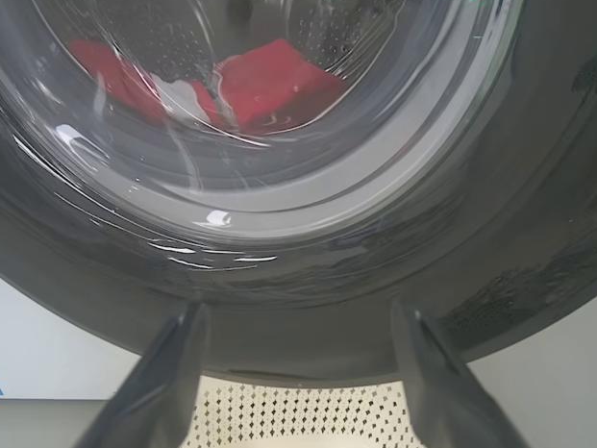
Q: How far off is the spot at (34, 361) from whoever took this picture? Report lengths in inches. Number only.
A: 19.1
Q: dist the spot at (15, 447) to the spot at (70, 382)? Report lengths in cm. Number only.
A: 10.0
